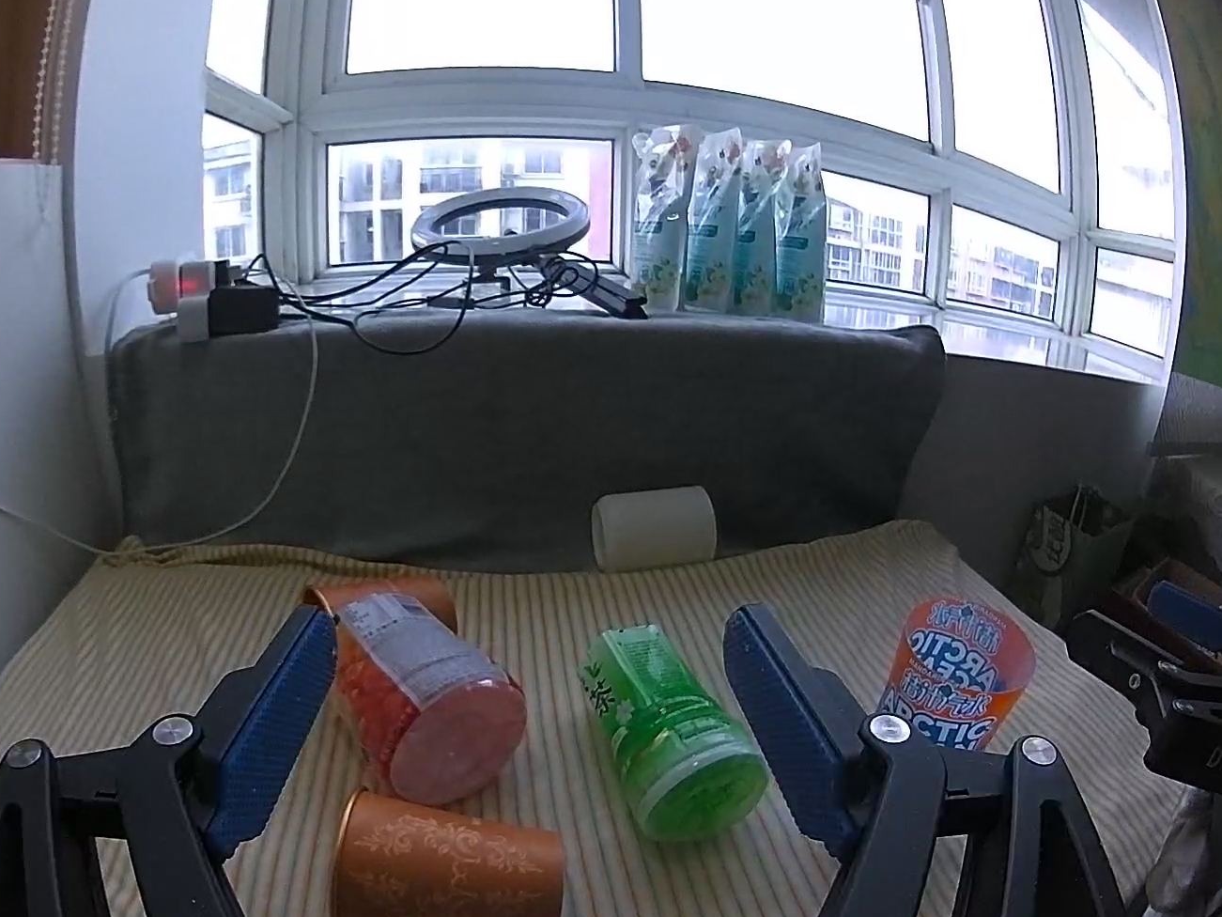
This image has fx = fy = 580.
Seen from the camera, does the red cup near 421,696 appear farther or closer than the grey cushion near 524,433?
1) farther 2) closer
2
Down or up in the picture: which way must the striped cloth near 637,912 go to end up at the grey cushion near 524,433?
1) down 2) up
2
Seen in the photo, is the white cup near 656,527 positioned left or right of the red cup near 421,696?
1) left 2) right
2
is the orange-and-blue Arctic Ocean cup near 956,677 left or right of the grey cushion near 524,433 in this picture?
1) right 2) left
1
When the red cup near 421,696 is moved to the striped cloth near 637,912, does it go right or left in the photo?
1) left 2) right
2
Is the white cup near 656,527 closer to the camera than the copper patterned cup near 449,875? Choose closer if so, farther if not.
1) closer 2) farther
2
In the photo, is the red cup near 421,696 further right or further left than the green cup near 665,734?
1) right 2) left
2
to bring the striped cloth near 637,912 to the grey cushion near 524,433, closer to camera or farther from camera?
1) farther 2) closer
1
